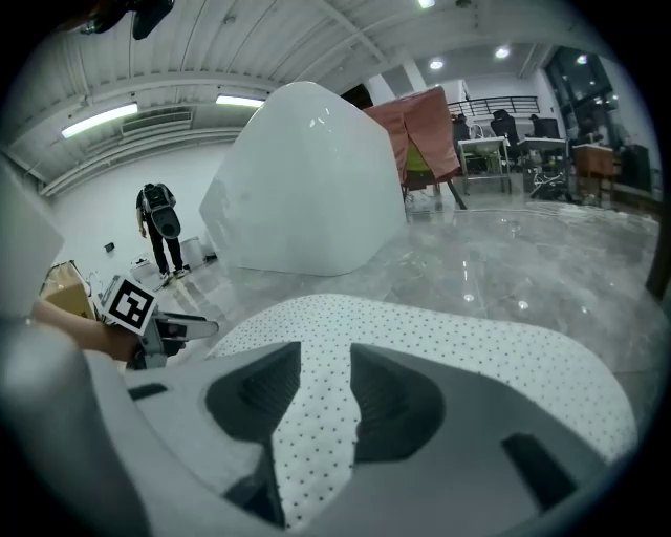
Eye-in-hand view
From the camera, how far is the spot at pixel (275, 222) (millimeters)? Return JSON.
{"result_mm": 508}
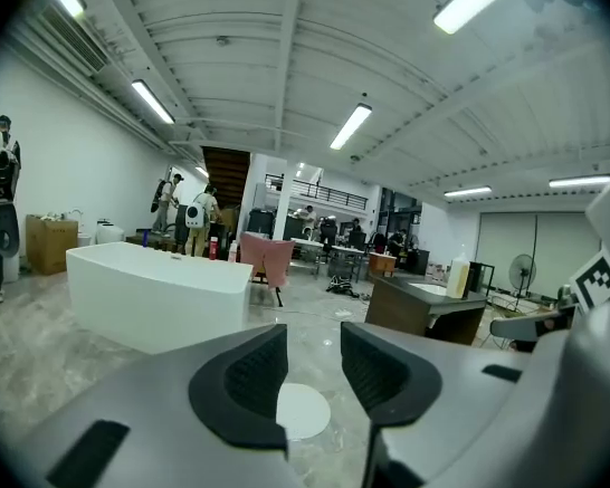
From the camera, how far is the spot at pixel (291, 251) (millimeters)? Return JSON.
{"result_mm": 1938}
